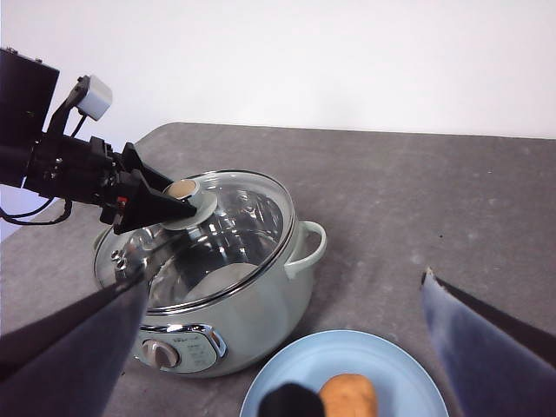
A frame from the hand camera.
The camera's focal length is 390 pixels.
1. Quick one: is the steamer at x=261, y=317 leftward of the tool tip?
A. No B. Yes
B
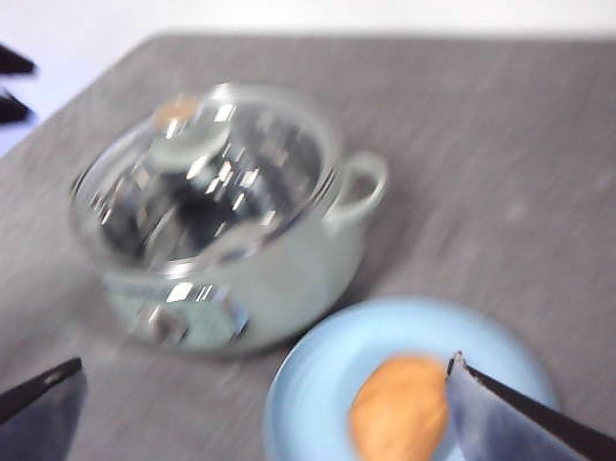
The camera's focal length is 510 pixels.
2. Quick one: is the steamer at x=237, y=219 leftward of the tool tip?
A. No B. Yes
B
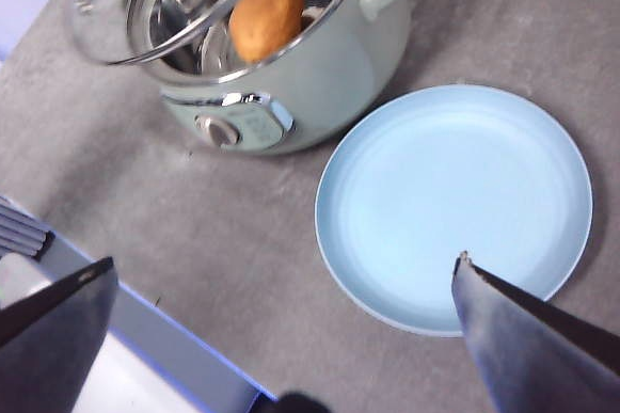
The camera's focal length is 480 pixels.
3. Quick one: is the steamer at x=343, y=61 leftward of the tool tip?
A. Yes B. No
B
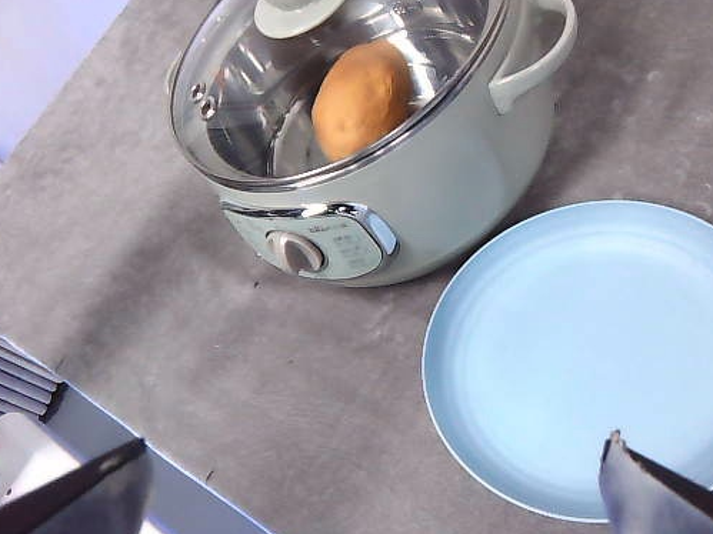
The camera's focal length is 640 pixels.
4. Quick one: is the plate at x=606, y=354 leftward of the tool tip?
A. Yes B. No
B
